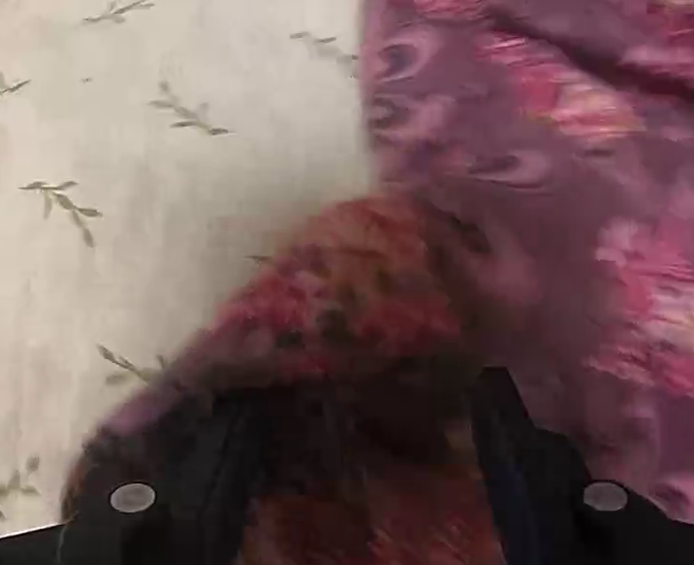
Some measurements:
Which is the more faraway one, point (x=59, y=158) or point (x=420, y=523)? Answer in JSON.

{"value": "point (x=59, y=158)"}

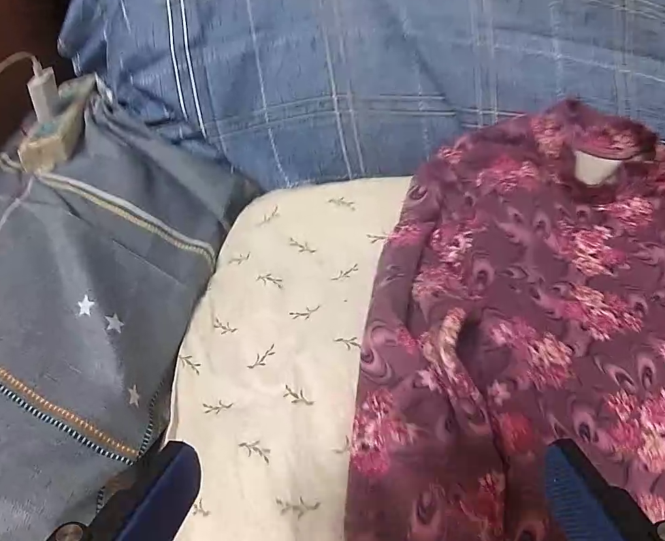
Which is the more faraway one, point (x=437, y=456) or point (x=180, y=186)? Answer in JSON.

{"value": "point (x=180, y=186)"}

